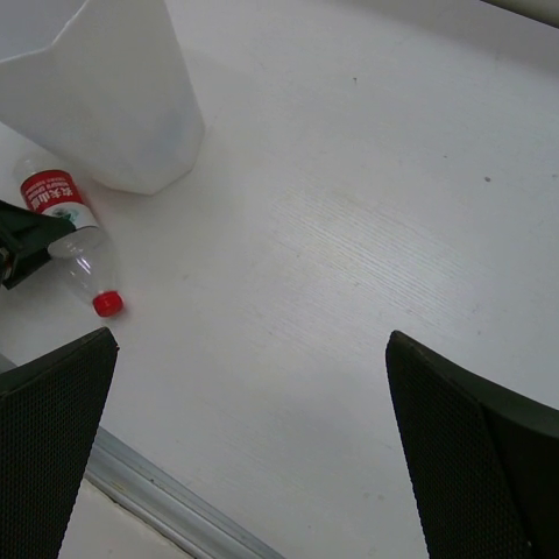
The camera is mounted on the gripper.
Say the depth of the red cap. Roughly is fine.
53 centimeters
distance camera the tall white bin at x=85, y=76
Roughly is fine.
34 centimeters
Does the tall white bin lie on the left-hand or right-hand side of the gripper?
left
lateral offset of the red cap from the gripper fingers? Roughly is fine.
18 centimeters to the left
